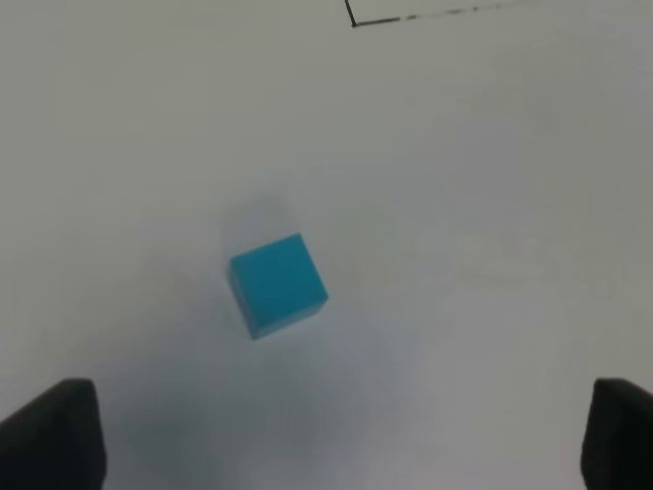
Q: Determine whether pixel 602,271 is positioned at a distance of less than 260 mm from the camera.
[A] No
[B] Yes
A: A
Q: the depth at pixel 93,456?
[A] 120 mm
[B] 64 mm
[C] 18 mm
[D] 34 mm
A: A
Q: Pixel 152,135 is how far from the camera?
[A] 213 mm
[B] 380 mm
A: B
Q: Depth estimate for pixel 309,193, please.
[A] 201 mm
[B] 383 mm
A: B
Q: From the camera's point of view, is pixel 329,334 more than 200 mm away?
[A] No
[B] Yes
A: B
